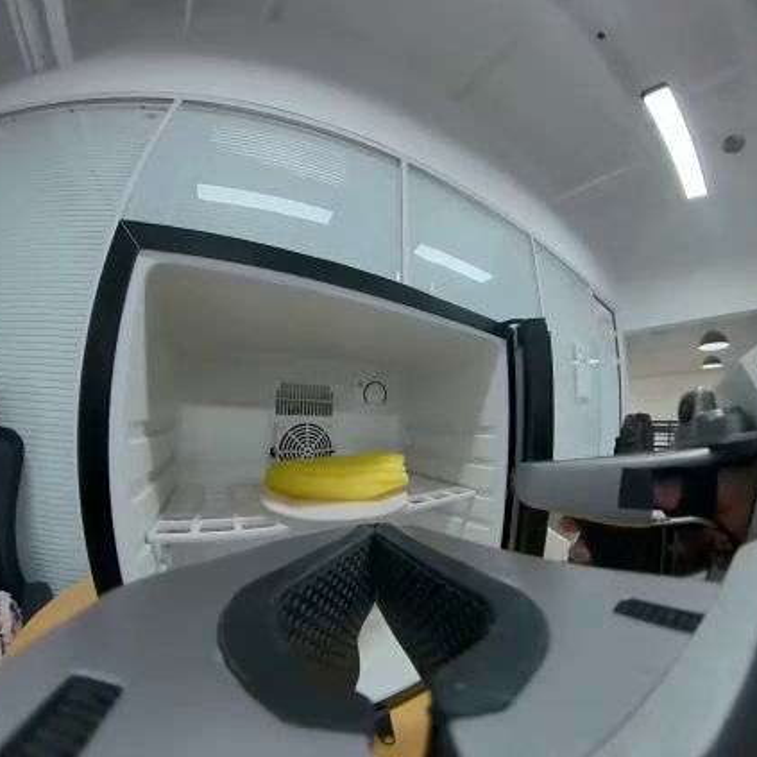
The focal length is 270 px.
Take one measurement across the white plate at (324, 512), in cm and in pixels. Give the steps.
True span ≈ 13.8 cm
Edge pixels: (263, 503), (403, 507)
Span in pixels = √((403 − 263)² + (507 − 503)²) = 140 px
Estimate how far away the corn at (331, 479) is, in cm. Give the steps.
True span ≈ 14.6 cm
Edge pixels: (267, 485), (404, 473)
Span in pixels = √((404 − 267)² + (485 − 473)²) = 138 px
Depth = focal length × true span / span in pixels = 270 × 14.6 / 138 = 28.6 cm
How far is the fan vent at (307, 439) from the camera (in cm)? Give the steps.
True span ≈ 7.4 cm
Edge pixels: (279, 442), (330, 438)
Span in pixels = √((330 − 279)² + (442 − 438)²) = 51 px
Depth = focal length × true span / span in pixels = 270 × 7.4 / 51 = 39.2 cm
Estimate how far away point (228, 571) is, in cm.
6.7
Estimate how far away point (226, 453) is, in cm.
32.3
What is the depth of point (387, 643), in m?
0.277
